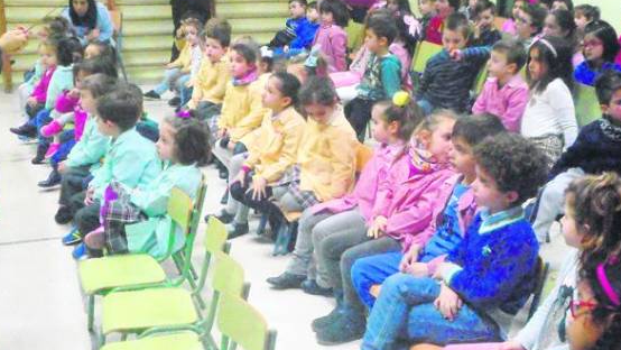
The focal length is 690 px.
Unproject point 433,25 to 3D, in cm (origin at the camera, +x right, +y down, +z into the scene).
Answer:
(121, -148, 679)

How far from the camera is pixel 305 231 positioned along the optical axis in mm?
3179

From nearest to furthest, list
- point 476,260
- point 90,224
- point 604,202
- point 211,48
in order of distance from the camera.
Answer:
point 604,202
point 476,260
point 90,224
point 211,48

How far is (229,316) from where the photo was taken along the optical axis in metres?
2.03

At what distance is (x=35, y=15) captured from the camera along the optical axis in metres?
7.54

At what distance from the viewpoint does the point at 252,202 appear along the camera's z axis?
3555 millimetres

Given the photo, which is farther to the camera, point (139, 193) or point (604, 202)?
point (139, 193)

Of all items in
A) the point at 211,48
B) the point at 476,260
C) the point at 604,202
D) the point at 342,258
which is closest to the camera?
the point at 604,202

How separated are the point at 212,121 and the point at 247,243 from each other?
1.32 meters

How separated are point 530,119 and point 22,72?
19.8 ft

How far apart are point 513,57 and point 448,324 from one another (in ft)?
7.10

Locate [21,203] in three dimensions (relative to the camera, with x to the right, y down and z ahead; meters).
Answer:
(-1.83, 0.18, 4.29)

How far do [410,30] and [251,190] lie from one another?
2.95 metres

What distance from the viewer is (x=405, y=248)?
2738 millimetres

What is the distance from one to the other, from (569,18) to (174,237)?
3361 mm

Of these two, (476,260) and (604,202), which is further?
(476,260)

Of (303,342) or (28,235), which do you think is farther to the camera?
(28,235)

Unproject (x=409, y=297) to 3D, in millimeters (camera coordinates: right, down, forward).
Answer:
(319, 395, 2244)

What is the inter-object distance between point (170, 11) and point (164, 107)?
6.17ft

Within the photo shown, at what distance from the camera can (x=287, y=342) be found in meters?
2.83

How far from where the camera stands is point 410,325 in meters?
2.24

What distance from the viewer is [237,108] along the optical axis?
14.7ft

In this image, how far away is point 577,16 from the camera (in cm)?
581
